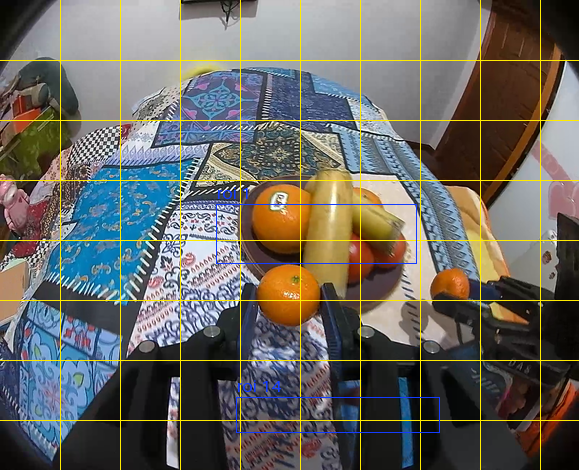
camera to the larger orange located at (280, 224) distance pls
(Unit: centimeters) around 18.8cm
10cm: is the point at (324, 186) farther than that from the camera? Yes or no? yes
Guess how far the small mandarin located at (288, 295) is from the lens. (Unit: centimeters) around 10.7cm
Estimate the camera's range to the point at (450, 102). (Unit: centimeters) around 145.0cm
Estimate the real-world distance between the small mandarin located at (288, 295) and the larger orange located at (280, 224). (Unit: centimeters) around 9.0cm
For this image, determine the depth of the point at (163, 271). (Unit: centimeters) around 18.7cm
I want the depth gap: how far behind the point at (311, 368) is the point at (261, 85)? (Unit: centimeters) around 27.7cm
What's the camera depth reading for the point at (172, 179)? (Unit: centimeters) around 29.4cm
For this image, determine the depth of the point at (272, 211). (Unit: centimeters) around 18.7cm
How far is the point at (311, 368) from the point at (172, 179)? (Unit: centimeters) around 30.5cm
